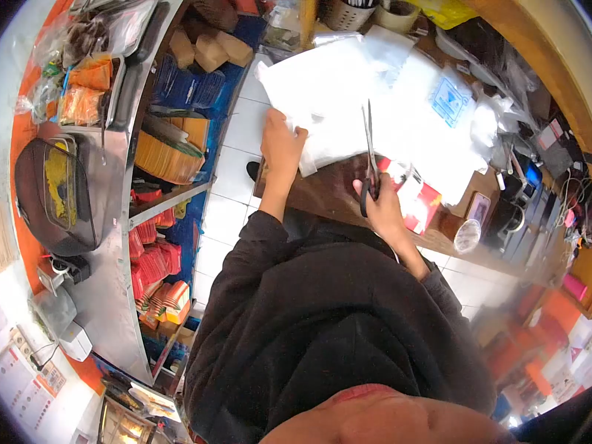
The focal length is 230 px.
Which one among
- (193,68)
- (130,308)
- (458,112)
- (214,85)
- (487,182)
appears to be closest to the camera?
(458,112)

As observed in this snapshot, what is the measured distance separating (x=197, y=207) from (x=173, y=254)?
34.6 centimetres

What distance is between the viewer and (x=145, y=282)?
1004mm

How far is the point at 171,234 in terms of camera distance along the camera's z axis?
127.9cm

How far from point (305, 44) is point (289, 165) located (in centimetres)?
28.5

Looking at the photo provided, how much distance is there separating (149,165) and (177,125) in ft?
0.82

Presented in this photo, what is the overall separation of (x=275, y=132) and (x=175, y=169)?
0.85 m

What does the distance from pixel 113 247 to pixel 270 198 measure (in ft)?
1.81

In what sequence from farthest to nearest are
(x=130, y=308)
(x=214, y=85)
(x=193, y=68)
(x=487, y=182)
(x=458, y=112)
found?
(x=214, y=85) > (x=193, y=68) > (x=130, y=308) > (x=487, y=182) > (x=458, y=112)

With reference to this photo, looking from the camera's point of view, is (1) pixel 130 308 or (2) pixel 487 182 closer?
(2) pixel 487 182

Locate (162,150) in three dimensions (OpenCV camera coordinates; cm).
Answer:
(-64.8, -34.0, 93.1)

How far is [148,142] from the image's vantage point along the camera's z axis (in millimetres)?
885

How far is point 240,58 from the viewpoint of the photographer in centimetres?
86.9

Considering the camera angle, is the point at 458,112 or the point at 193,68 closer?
the point at 458,112

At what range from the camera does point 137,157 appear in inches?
36.51

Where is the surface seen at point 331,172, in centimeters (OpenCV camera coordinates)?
(8.0, -11.1, 50.0)

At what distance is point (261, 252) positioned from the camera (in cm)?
36.6

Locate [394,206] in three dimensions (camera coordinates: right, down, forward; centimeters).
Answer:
(17.0, -2.7, 36.6)

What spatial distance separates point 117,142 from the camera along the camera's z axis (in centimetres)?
43.6

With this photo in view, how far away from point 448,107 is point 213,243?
143.2cm

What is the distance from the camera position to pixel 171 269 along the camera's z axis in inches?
50.35

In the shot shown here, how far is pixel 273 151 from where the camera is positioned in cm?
40.0
